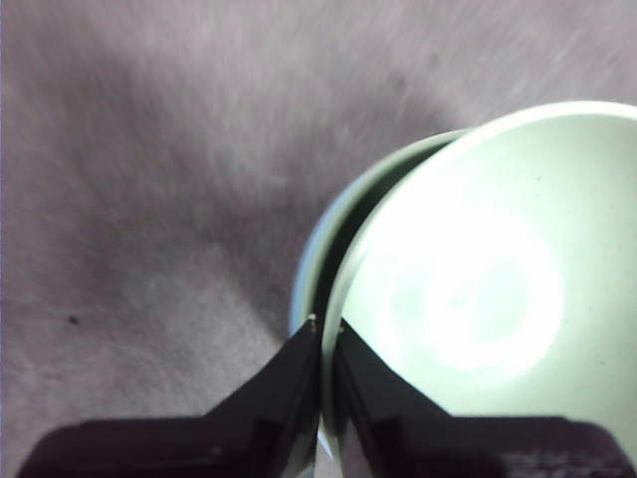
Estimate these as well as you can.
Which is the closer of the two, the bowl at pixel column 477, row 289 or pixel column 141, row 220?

the bowl at pixel column 477, row 289

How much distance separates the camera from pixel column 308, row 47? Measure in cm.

about 23.4 centimetres

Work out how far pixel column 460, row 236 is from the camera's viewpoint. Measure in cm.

about 15.2 centimetres

